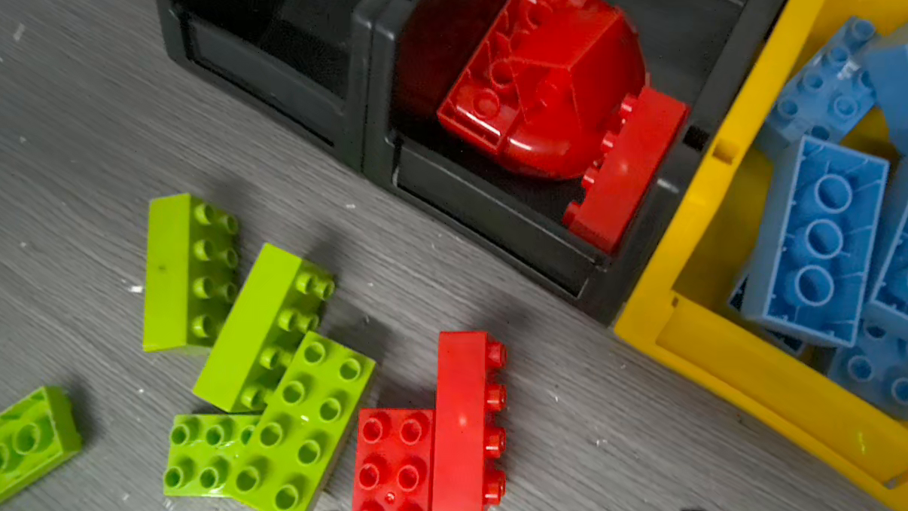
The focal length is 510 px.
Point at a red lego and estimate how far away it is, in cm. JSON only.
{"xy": [470, 485], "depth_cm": 18.8}
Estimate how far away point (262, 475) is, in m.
0.19
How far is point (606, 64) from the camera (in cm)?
20.4
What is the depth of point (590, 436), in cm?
21.7
